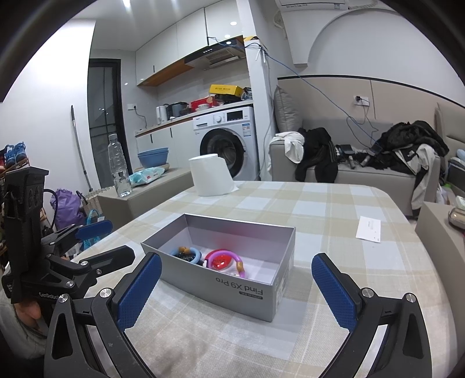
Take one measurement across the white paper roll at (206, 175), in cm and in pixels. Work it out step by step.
True span ~ 11.6 cm
Edge pixels: (193, 179), (228, 171)
Span in the image = sqrt((228 - 193)**2 + (179 - 171)**2) = 36 px
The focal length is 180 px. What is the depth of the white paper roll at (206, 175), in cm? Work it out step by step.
Depth = focal length * true span / span in the image = 180 * 11.6 / 36 = 58.0 cm
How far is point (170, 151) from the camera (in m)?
1.909
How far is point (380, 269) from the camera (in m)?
0.180
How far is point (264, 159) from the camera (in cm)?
145.6
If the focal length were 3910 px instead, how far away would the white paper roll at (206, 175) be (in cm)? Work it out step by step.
Depth = focal length * true span / span in the image = 3910 * 11.6 / 36 = 1259.9 cm
